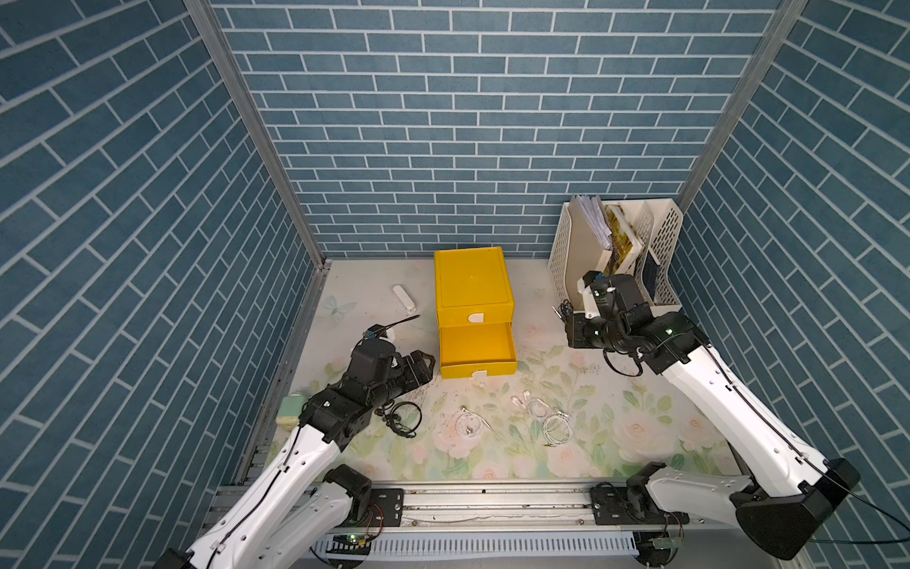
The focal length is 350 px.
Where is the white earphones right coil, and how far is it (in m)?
(557, 430), 0.857 m
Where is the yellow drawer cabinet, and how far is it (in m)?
(474, 289), 0.864 m
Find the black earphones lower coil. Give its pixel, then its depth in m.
(388, 418), 0.868 m
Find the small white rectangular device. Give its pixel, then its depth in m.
(406, 300), 1.083 m
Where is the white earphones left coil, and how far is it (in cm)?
(468, 423), 86.7 cm
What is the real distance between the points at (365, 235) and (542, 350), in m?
0.698
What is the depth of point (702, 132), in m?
0.931
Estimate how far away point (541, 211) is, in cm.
111.8
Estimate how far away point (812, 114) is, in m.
0.686
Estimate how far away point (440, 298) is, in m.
0.842
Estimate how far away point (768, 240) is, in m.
0.782
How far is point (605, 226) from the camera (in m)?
0.880
